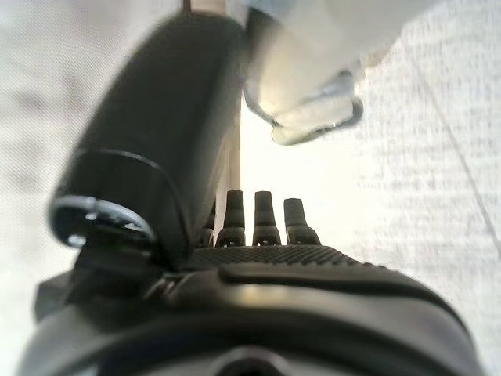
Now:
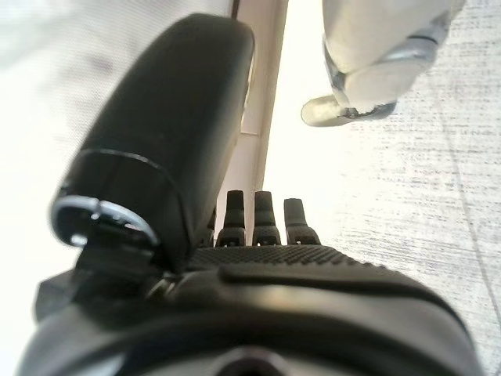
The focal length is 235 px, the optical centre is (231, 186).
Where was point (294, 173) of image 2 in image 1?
[275, 190]
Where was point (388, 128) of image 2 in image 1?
[361, 133]
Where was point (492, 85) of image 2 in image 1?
[455, 80]
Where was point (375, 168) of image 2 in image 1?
[355, 175]
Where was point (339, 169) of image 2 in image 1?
[319, 181]
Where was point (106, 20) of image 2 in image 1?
[40, 49]
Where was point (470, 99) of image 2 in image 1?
[435, 95]
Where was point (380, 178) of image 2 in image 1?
[361, 185]
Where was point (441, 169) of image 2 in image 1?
[421, 168]
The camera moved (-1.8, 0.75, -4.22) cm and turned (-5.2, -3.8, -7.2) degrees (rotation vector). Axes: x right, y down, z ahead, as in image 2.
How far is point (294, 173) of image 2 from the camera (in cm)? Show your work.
In image 1: (275, 190)
Lens distortion: small
Without the rotation = (275, 190) rotated by (5.2, 3.8, 7.2) degrees = (292, 175)
Parallax in x = 292 − 294 = -2 px, too small to triangulate
Depth by eye ≈ 65.3 cm
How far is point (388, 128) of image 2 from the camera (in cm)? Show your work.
In image 1: (361, 133)
Lens distortion: small
Without the rotation = (361, 133) rotated by (5.2, 3.8, 7.2) degrees = (393, 126)
Parallax in x = 393 − 388 = 5 px, too small to triangulate
Depth by eye ≈ 55.8 cm
